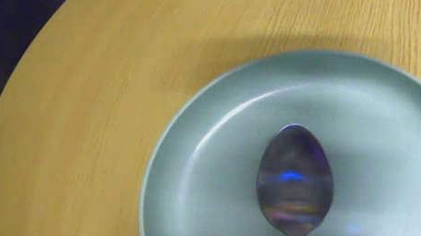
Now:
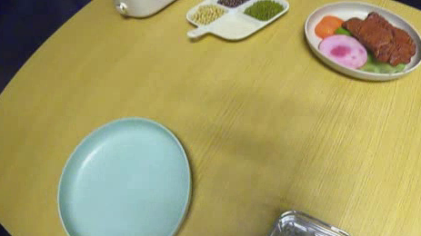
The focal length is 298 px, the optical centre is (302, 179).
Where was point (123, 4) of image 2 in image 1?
out of view
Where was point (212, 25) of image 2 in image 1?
out of view
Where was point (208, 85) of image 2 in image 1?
[381, 2]
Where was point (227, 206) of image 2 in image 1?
out of view
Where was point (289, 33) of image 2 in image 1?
out of view
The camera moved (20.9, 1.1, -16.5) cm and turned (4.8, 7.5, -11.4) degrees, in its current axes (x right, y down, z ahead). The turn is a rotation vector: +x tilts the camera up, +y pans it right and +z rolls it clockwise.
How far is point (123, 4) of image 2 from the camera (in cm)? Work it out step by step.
In image 1: out of view, so can't triangulate
Estimated depth ≈ 40.2 cm
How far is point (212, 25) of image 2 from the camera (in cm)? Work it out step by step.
In image 1: out of view, so can't triangulate
Estimated depth ≈ 42.4 cm
